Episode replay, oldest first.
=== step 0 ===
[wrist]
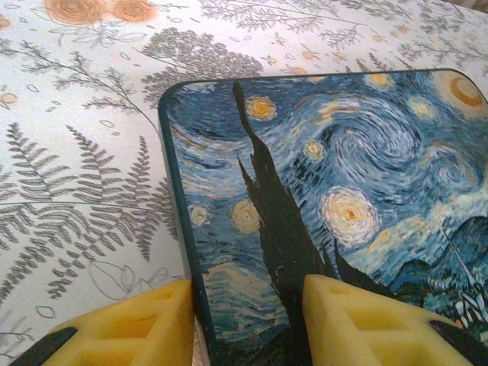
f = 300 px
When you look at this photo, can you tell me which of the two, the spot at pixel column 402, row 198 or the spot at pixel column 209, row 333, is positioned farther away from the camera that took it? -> spot at pixel column 402, row 198
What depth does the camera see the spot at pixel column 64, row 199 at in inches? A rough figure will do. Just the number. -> 6
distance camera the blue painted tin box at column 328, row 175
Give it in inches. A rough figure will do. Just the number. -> 4
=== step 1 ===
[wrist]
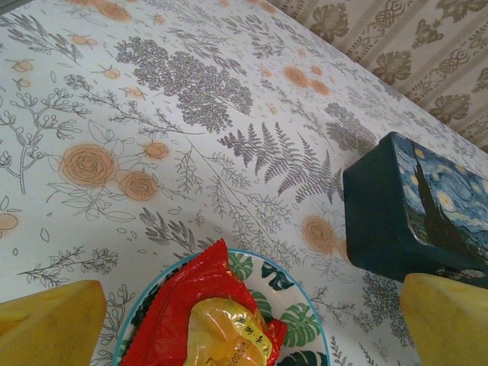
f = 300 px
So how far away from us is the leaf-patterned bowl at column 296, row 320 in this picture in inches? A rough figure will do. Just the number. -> 8
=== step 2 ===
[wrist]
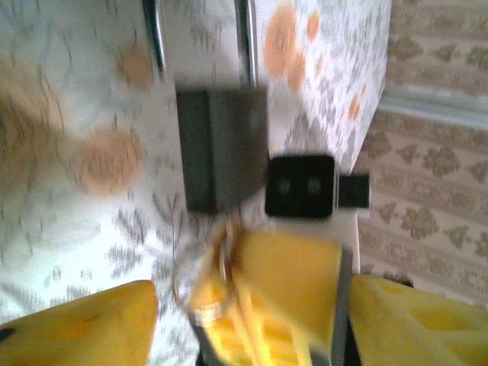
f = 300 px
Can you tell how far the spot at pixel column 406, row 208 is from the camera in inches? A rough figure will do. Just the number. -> 25
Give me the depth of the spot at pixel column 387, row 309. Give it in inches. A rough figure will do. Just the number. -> 3
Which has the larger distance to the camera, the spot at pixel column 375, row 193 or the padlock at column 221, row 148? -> spot at pixel column 375, row 193
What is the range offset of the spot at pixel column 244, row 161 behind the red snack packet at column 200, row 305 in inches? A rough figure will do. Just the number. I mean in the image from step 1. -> 5
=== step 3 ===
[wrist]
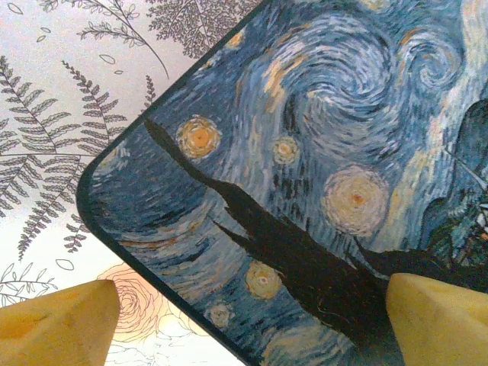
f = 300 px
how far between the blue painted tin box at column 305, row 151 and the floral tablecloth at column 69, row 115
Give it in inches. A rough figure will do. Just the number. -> 5
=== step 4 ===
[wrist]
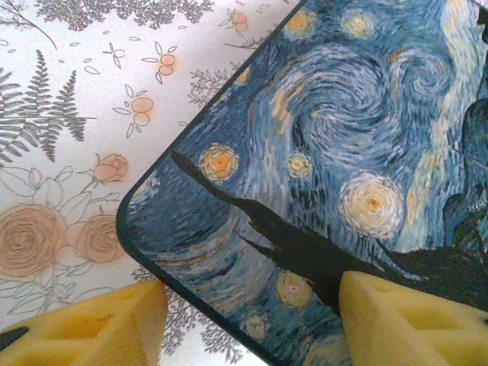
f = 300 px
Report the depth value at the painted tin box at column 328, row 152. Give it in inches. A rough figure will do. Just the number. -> 4
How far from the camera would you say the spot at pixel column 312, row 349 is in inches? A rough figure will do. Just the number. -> 4
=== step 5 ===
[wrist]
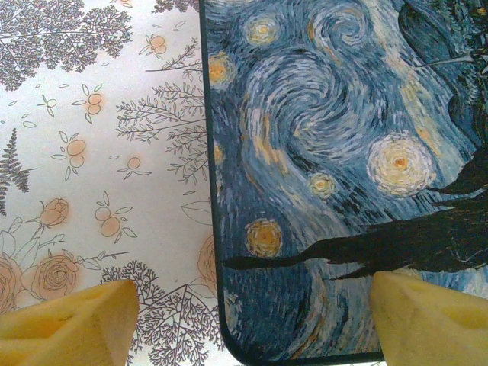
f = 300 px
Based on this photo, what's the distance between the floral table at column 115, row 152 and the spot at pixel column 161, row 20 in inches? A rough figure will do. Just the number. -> 4
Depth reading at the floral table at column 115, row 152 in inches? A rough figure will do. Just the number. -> 8
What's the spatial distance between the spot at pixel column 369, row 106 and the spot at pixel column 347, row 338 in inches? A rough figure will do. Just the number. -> 3
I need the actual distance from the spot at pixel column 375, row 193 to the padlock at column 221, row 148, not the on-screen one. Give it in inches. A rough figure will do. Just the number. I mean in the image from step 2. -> 26
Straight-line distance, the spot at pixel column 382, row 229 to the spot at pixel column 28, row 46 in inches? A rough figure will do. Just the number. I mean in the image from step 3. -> 7
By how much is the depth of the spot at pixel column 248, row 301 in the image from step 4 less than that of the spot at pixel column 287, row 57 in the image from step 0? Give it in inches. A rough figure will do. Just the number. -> 6
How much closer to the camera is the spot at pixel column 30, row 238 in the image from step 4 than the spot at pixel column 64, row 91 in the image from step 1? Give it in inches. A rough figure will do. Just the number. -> 4
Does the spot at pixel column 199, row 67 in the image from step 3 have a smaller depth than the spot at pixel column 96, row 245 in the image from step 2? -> yep
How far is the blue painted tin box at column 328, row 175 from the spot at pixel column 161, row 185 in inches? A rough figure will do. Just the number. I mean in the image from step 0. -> 4
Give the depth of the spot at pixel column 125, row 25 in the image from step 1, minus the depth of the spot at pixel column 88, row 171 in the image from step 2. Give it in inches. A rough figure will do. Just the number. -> 9
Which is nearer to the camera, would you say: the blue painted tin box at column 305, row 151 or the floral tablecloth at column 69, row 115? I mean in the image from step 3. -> blue painted tin box
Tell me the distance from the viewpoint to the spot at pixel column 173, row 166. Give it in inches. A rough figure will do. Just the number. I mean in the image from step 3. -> 3
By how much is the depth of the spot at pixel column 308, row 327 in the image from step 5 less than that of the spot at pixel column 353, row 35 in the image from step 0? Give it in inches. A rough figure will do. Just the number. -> 7
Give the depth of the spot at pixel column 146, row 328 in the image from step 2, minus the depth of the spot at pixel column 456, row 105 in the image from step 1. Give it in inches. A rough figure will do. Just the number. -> -18
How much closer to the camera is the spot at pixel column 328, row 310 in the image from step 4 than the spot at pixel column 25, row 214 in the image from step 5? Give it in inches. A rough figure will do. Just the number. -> 4
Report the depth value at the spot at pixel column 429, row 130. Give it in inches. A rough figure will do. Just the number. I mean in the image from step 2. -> 26
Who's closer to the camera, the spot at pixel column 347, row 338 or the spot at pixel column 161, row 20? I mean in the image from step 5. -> spot at pixel column 347, row 338
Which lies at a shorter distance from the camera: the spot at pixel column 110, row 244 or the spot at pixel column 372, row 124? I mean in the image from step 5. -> spot at pixel column 372, row 124
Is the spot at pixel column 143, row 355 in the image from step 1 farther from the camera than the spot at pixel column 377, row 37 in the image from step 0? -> nope
